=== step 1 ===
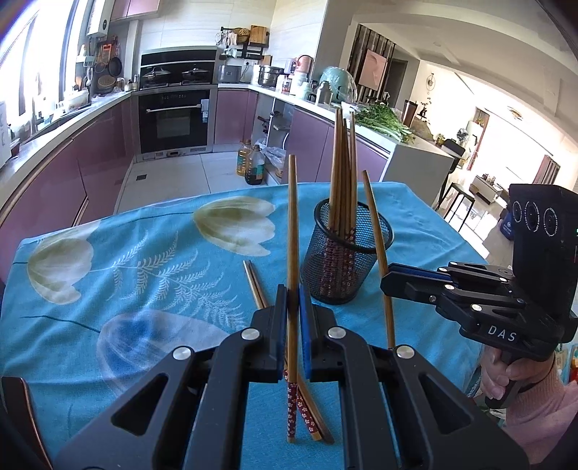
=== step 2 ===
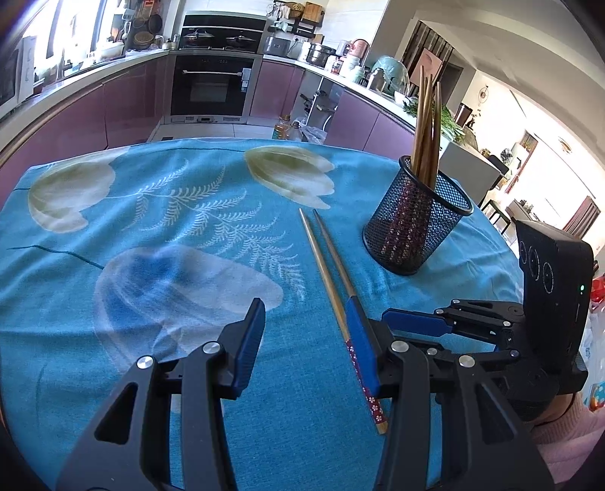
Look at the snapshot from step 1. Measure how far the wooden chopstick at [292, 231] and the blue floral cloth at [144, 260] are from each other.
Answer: 20.0 cm
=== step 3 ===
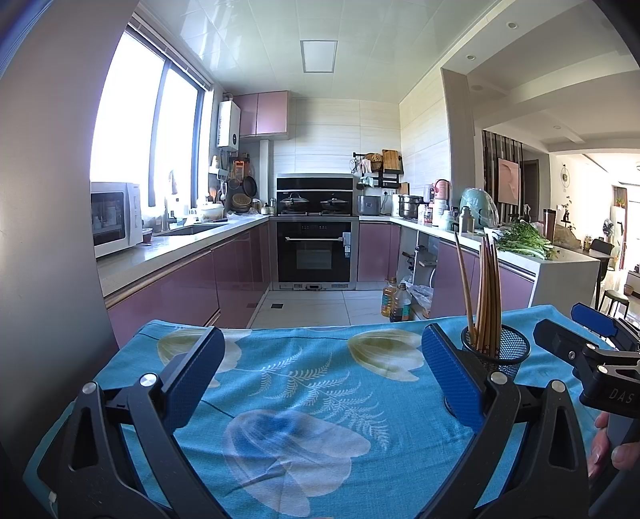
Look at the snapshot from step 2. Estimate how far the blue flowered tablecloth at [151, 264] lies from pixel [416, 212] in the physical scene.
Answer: 22.0 cm
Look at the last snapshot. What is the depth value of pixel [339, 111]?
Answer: 262.5 cm
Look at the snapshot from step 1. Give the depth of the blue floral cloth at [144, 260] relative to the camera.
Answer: 22.9 cm
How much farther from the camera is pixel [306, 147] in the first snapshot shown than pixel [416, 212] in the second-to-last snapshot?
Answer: 106.8 cm
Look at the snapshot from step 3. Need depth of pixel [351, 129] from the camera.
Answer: 268.6 cm
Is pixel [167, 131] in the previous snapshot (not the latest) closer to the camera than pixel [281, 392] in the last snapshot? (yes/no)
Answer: no
